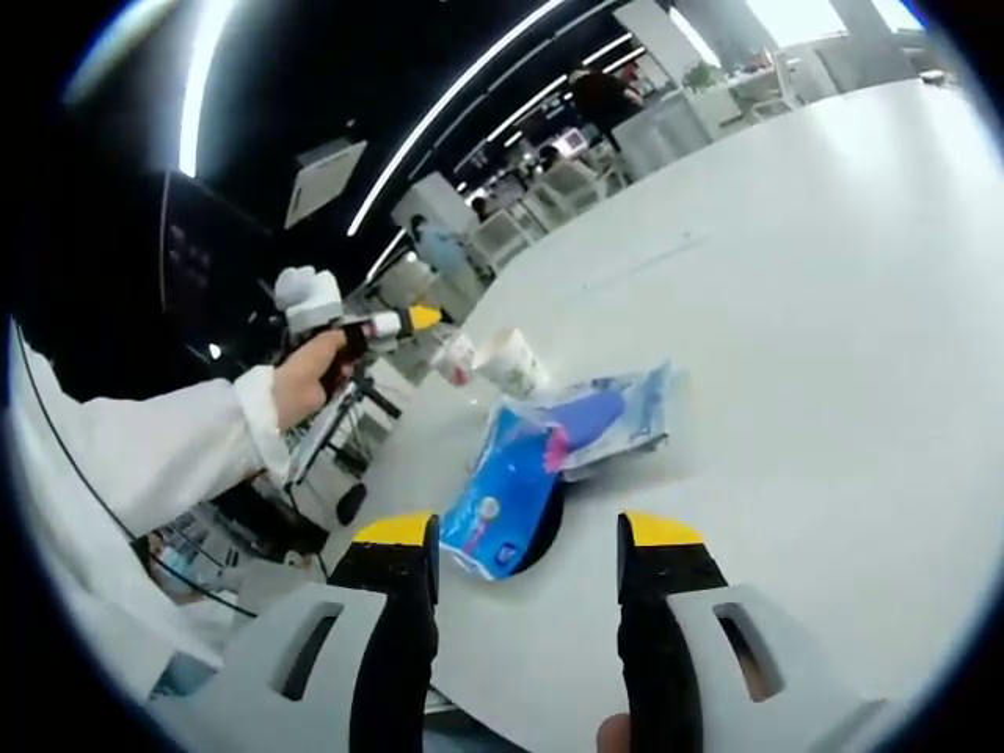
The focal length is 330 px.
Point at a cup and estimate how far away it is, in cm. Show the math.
Pixel: (507, 361)
Edge pixels: (488, 341), (536, 389)
Size in the image = √((536 − 488)² + (389 − 341)²) = 68 px
Physical size ≈ 8.8 cm
Distance = focal length × physical size ÷ size in the image = 330 × 8.8 ÷ 68 = 42.7 cm
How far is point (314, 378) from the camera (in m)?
0.292
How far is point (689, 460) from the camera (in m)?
0.211
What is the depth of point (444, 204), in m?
4.780
